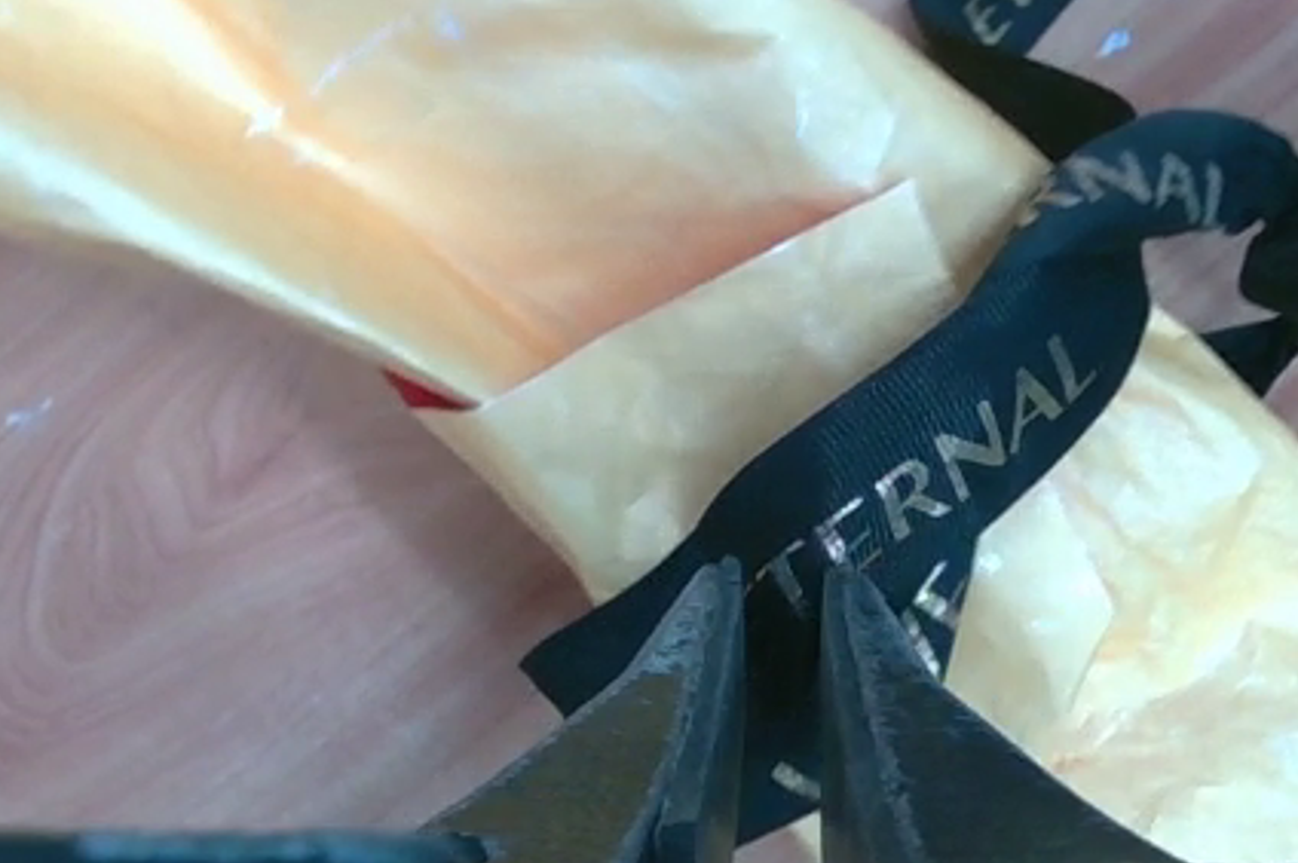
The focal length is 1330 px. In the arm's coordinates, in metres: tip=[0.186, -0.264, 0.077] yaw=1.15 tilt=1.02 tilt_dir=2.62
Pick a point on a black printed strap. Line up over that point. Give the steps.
Black printed strap: at (883, 485)
Where the gripper would land: (708, 598)
Gap right in the picture ≈ 0.012 m
Gap up in the picture ≈ 0.013 m
Picture right, in the arm's axes = (cos(yaw), sin(yaw)) = (cos(1.15), sin(1.15)) = (0.408, 0.913)
Picture up, in the arm's axes = (-sin(yaw), cos(yaw)) = (-0.913, 0.408)
Move = gap right * picture right + gap up * picture up = 0.012 * (0.408, 0.913) + 0.013 * (-0.913, 0.408) = (-0.007, 0.016) m
Target = tip + move = (0.186, -0.264) + (-0.007, 0.016) = (0.179, -0.248) m
Length of the move = sqrt((-0.007)^2 + 0.016^2) = 0.017 m
Lined up before moving (within 0.02 m)? 0.017 < 0.02, so yes
